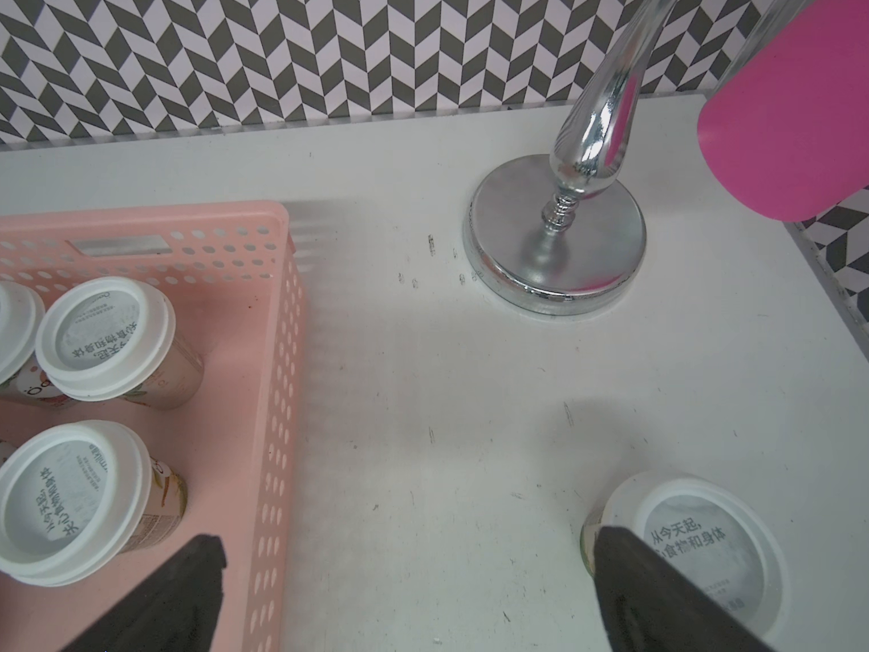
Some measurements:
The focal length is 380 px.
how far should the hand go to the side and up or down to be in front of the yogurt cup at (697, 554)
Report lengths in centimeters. 14.3 right; 7.8 down
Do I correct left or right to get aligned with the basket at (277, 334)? left
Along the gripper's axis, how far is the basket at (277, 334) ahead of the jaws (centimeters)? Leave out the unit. 13.3
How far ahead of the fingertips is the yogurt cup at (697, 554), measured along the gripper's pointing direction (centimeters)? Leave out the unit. 5.1
